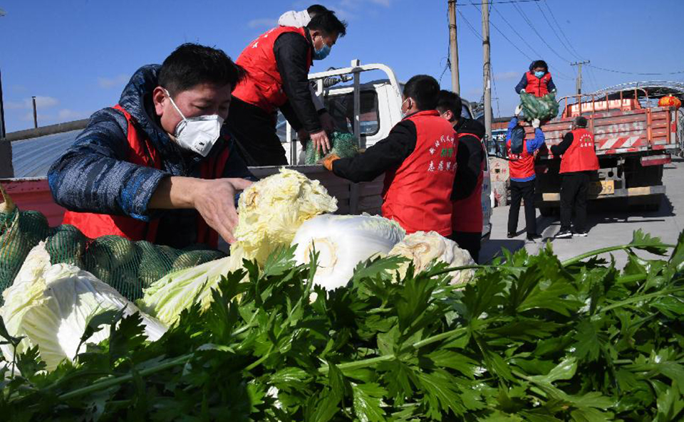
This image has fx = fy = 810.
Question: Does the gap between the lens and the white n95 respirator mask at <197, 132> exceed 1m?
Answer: Yes

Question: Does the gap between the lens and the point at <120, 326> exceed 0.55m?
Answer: Yes

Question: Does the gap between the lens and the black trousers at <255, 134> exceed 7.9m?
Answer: No

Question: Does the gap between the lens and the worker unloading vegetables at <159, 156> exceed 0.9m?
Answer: Yes

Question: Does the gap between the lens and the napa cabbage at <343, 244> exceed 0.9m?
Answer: Yes

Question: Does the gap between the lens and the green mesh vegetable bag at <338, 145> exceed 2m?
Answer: Yes

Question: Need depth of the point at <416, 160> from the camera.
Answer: The camera is 2.87m from the point at <416, 160>.

